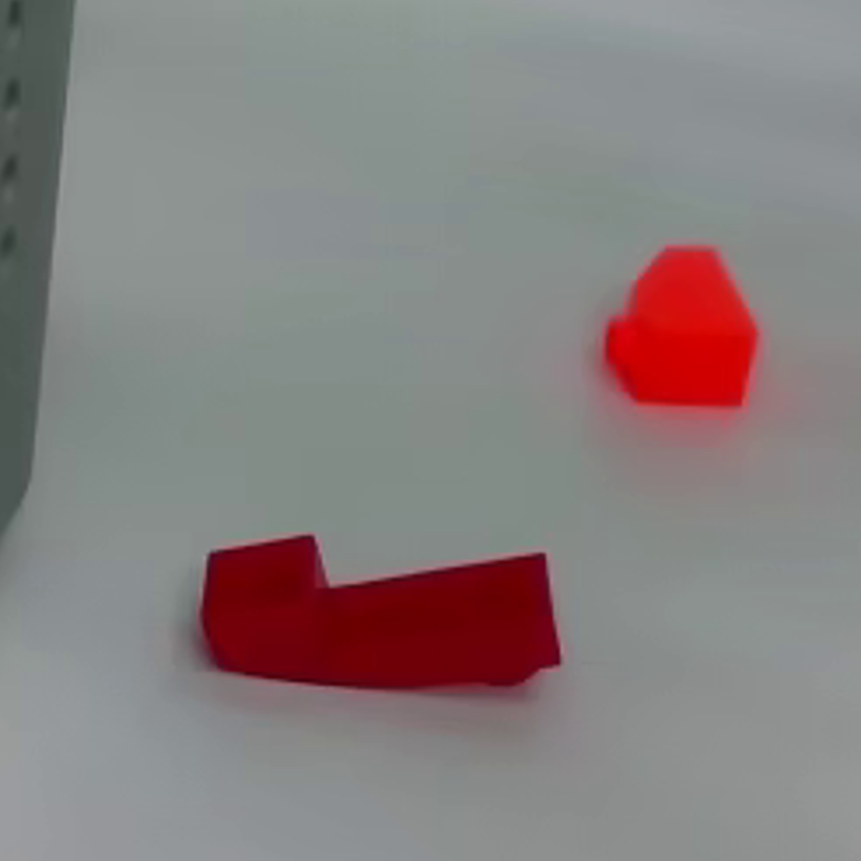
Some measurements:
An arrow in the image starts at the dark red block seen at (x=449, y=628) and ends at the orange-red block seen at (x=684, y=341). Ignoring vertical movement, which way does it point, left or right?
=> Right
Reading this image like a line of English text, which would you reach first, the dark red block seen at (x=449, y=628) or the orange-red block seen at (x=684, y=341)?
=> The dark red block
